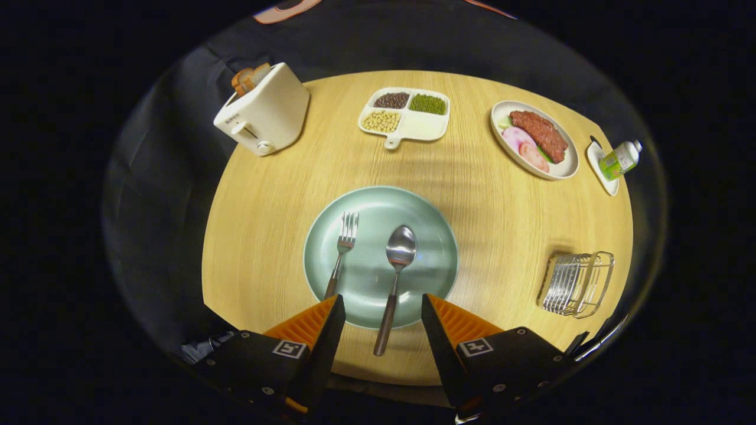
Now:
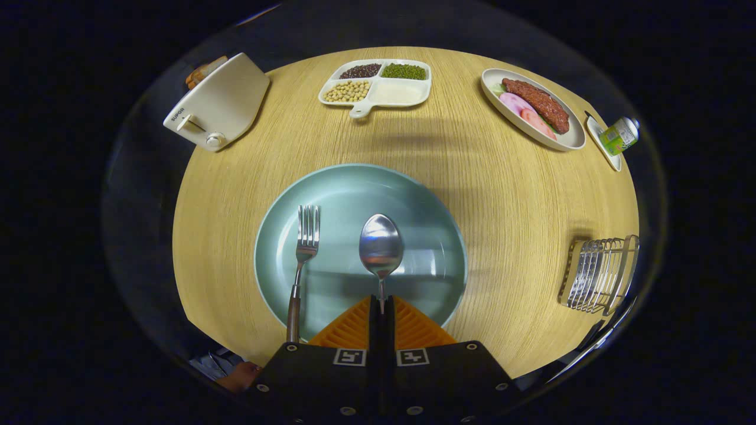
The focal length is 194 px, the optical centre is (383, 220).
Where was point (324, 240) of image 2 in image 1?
[359, 239]
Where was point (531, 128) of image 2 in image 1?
[524, 161]
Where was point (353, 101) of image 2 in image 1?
[386, 131]
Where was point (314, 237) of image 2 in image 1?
[352, 235]
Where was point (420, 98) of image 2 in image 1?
[439, 133]
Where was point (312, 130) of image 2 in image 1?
[353, 152]
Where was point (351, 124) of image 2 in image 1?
[384, 151]
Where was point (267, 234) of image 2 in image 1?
[316, 231]
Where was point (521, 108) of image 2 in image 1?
[521, 142]
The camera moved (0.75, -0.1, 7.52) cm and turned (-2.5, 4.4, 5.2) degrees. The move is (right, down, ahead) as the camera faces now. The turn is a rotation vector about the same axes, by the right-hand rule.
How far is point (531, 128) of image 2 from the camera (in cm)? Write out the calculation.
Match in image 1: (524, 161)
Lens distortion: too large to triangulate
Depth by eye ~ 15.7 cm
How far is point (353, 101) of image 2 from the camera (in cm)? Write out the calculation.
Match in image 1: (386, 131)
Lens distortion: too large to triangulate
Depth by eye ~ 20.7 cm
